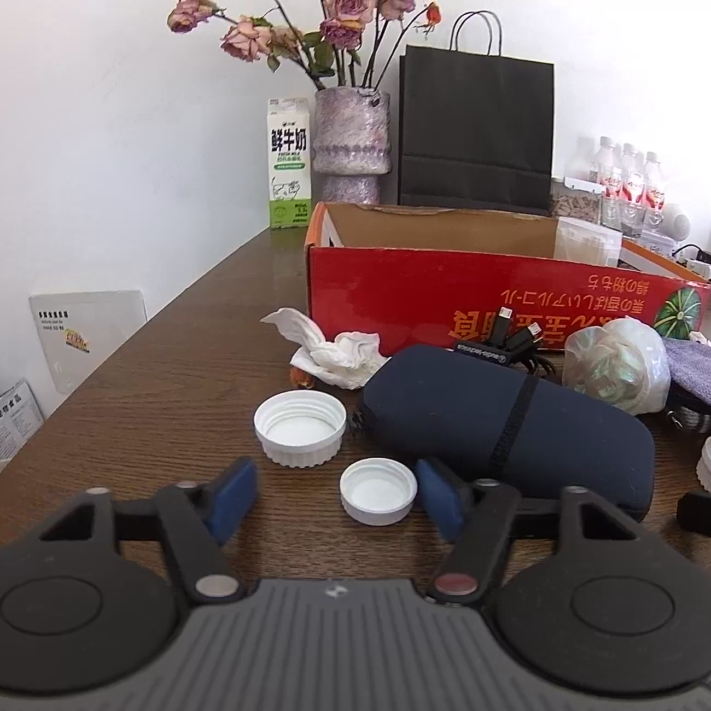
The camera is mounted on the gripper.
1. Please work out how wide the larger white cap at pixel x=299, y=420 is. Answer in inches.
Something like 1.6 in.
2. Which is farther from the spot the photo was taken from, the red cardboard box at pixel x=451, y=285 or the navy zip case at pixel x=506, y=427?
The farther one is the red cardboard box.
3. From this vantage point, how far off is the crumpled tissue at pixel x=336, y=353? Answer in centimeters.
Its depth is about 21.5 cm.
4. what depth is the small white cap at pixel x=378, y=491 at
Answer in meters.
The small white cap at pixel x=378, y=491 sits about 0.153 m away.
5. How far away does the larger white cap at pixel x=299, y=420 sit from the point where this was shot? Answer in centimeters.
It's about 18.3 cm away.
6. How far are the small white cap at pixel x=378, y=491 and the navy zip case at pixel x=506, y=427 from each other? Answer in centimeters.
Somewhere around 5.7 cm.
